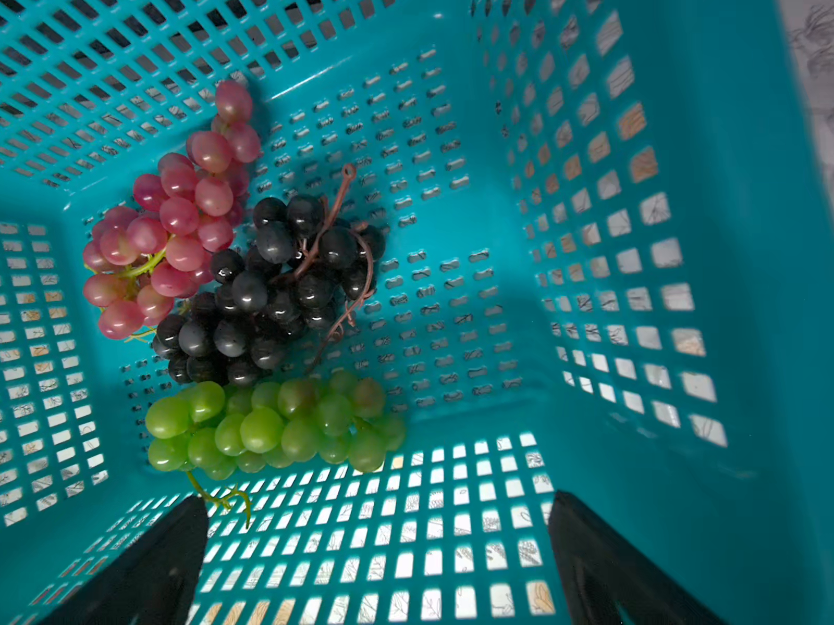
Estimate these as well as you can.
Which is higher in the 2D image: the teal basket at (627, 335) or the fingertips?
the teal basket at (627, 335)
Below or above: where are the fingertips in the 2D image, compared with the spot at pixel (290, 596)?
above
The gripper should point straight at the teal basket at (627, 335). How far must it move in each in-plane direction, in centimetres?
8.4 cm to the right, 3.0 cm up
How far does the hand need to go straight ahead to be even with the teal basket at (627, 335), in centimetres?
approx. 4.0 cm
